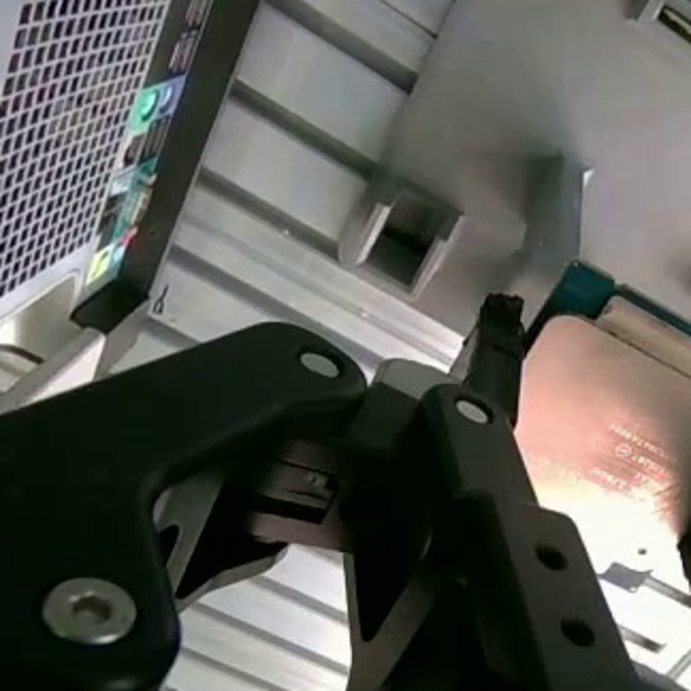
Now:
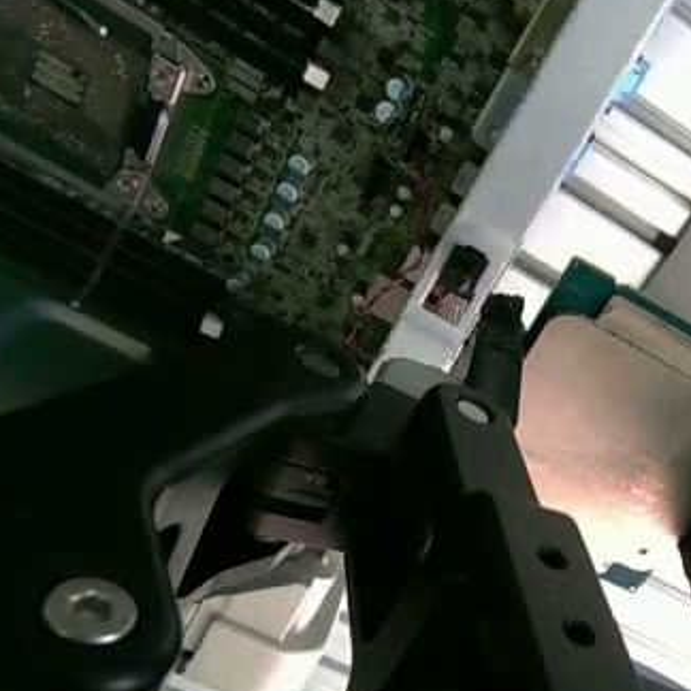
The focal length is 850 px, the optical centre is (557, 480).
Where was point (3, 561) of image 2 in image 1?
on the gripper
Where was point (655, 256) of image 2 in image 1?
[399, 98]
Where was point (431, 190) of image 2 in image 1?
hidden
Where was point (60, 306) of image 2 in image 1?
out of view
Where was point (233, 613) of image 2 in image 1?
out of view
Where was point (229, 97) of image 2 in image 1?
out of view
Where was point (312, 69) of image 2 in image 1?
out of view
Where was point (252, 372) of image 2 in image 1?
on the gripper
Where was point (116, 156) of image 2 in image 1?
out of view
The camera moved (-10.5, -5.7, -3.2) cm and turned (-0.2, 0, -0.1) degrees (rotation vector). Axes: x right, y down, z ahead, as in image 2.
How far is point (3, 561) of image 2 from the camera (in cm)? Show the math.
Same point in image 1: it moves with the camera, so can't triangulate
Depth by eye ~ 6.3 cm
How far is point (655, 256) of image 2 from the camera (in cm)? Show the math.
Same point in image 1: (399, 98)
Lens distortion: small
Without the rotation = (399, 98) rotated by (0.2, 0, 0.1) degrees = (399, 94)
Disparity in x = 399 - 655 = -256 px
Pixels from centre = 399 - 557 = -158 px
Depth = (focal length * move right - pixels from centre * move ahead) / disparity = (850 * (-10.5) - (-158) * (-3.2)) / (-256) = (-8925 - 505.6) / (-256) = -9430.6 / (-256) = 36.8 cm
